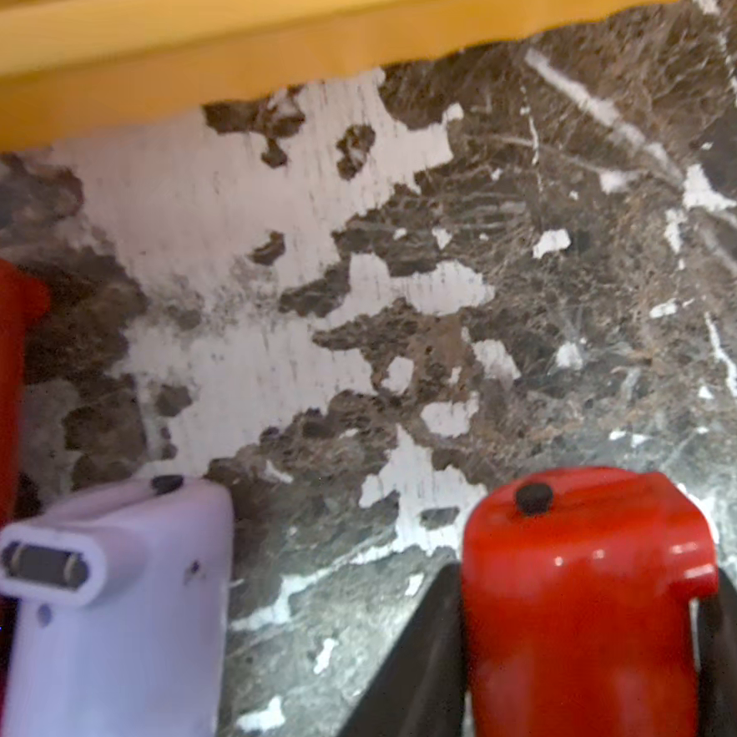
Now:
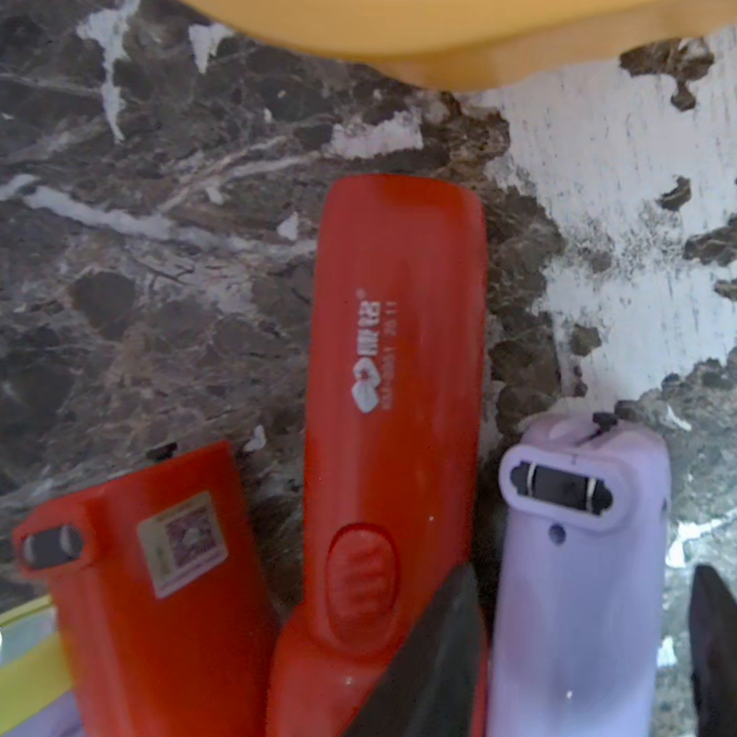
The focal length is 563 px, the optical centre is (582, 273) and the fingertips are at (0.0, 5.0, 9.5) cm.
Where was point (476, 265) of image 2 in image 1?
out of view
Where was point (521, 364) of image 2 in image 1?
[100, 430]
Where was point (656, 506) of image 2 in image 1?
[178, 570]
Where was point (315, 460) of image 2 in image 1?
out of view
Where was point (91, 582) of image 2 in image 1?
out of view
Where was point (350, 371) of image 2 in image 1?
out of view
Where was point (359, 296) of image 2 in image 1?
out of view
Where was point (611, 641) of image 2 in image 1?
[104, 719]
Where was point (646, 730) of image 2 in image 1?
out of view
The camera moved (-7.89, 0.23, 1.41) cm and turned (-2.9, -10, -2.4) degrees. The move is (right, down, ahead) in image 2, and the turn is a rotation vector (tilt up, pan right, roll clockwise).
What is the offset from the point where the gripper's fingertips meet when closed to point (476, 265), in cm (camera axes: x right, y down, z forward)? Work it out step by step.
Match in image 1: out of view, so can't triangulate
Estimated depth: about 11.9 cm
Right of the camera = (x - centre x) * depth / focal length = (476 - 582) * 11.9 / 563 = -2.2 cm
Down from the camera = (y - centre y) * depth / focal length = (265 - 273) * 11.9 / 563 = -0.2 cm
From the fingertips = (right, down, depth) - fingertips = (-2.2, -0.2, 11.9) - (0.0, 5.0, 9.5) = (-2.2, -5.2, 2.4) cm
Between the fingers? no
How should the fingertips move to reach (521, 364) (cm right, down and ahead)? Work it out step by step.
Match in image 1: (100, 430)
Lens distortion: small
Corrected for the turn = (100, 430) rotated by (2.9, 10, 2.4) degrees = (249, 367)
Shift in x = 249 - 521 = -272 px
Pixels from centre = 249 - 582 = -333 px
Depth = (focal length * move right - pixels from centre * move ahead) / shift = (563 * (-7.89) - (-333) * 1.41) / (-272) = (-4442.07 - (-469.53)) / (-272) = -3972.54 / (-272) = 14.6 cm
Right of the camera: about -1.6 cm
Down from the camera: about 2.2 cm
From the fingertips = (right, down, depth) - fingertips = (-1.6, 2.2, 14.6) - (0.0, 5.0, 9.5) = (-1.6, -2.8, 5.1) cm
Between the fingers? no
